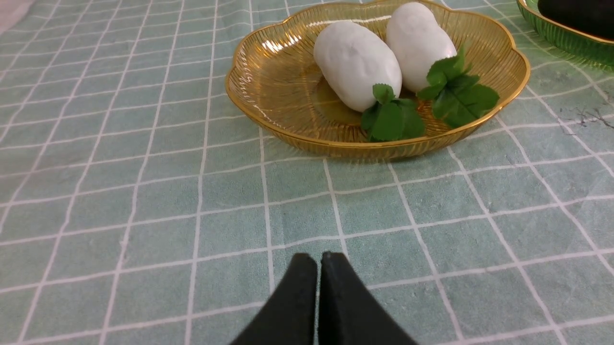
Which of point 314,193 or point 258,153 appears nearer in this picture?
point 314,193

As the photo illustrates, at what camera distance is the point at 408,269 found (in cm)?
25.2

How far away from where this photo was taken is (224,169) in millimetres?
335

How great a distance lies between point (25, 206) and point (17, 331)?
11.1 cm

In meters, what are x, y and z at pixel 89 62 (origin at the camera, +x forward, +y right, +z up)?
(0.496, -0.249, 0.132)

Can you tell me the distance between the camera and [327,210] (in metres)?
0.29

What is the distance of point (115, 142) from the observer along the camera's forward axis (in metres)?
0.38

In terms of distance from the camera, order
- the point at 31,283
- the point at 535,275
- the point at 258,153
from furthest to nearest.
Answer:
the point at 258,153 → the point at 31,283 → the point at 535,275

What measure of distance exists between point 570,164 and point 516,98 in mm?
84

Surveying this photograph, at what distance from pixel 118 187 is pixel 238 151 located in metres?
0.09

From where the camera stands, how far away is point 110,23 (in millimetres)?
577

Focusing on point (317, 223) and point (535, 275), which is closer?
point (535, 275)

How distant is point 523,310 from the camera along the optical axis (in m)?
0.23

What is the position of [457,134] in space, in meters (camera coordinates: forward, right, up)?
(0.291, 0.100, 0.029)

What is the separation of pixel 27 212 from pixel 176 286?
14.5cm

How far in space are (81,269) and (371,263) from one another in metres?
0.18

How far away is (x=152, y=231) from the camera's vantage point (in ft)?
0.97

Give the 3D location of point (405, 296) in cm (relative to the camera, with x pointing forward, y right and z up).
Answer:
(24.0, 5.3, -6.6)

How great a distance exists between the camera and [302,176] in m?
0.32

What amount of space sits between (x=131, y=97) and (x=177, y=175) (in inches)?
5.68

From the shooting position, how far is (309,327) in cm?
8.2

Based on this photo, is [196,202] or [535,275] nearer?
[535,275]

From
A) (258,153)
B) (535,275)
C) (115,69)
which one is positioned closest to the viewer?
(535,275)
